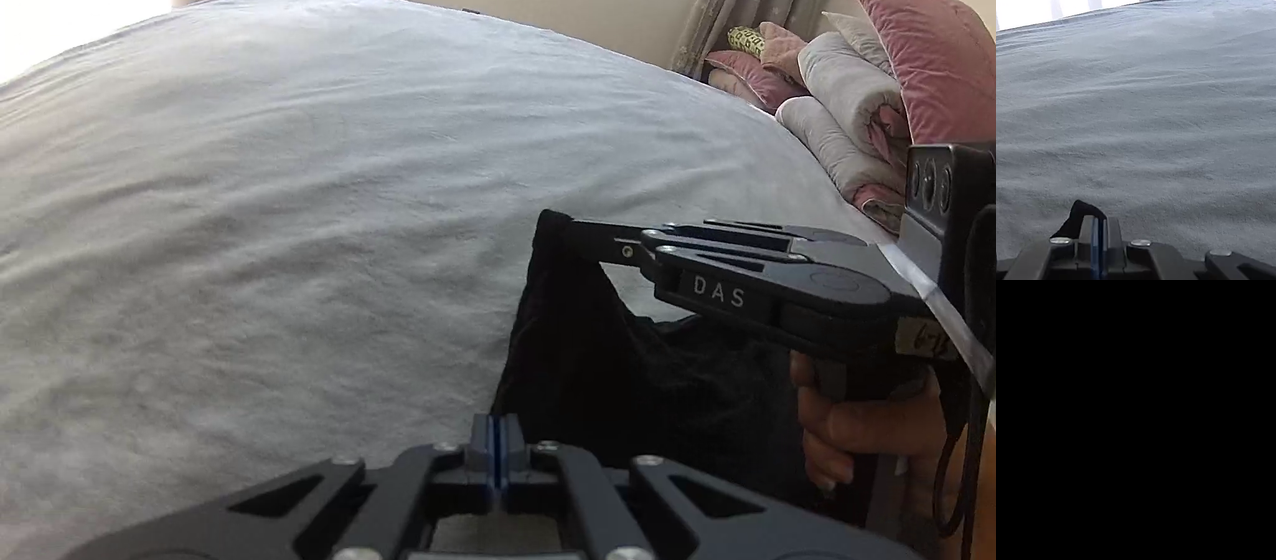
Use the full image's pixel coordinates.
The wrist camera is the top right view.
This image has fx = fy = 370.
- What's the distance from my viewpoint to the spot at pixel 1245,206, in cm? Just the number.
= 22.8
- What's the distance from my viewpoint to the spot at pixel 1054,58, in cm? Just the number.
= 63.4
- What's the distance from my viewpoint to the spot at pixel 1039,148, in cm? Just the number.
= 31.9
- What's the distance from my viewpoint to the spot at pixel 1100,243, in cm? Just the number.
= 10.8
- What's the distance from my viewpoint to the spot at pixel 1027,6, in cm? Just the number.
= 156.9
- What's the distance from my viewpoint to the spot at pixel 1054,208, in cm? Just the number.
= 24.1
